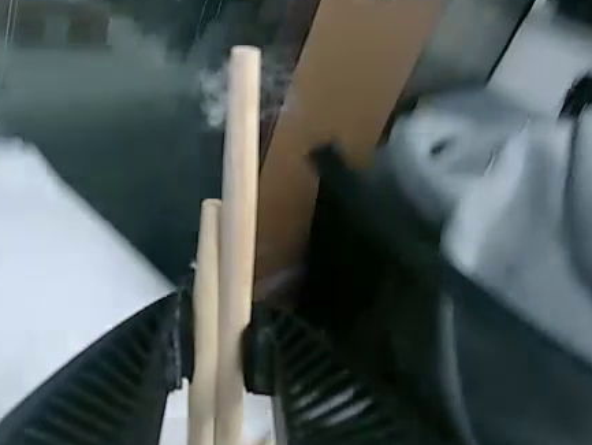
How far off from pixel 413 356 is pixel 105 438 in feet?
1.724

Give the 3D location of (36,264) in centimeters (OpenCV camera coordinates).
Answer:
(-26.0, 4.3, 60.3)

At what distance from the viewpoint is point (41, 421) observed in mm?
91

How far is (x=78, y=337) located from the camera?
1.798ft

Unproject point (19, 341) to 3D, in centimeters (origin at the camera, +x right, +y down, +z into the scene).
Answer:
(-23.9, 10.4, 52.2)

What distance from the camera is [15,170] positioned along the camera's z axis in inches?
28.07

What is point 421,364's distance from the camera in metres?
0.583

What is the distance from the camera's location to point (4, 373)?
49.3 cm

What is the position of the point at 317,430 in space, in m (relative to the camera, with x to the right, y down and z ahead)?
(0.003, 0.031, 0.095)

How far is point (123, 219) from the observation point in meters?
0.977

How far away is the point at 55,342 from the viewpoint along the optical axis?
534 millimetres

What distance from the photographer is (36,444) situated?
0.284 feet

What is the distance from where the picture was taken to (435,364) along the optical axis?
573mm
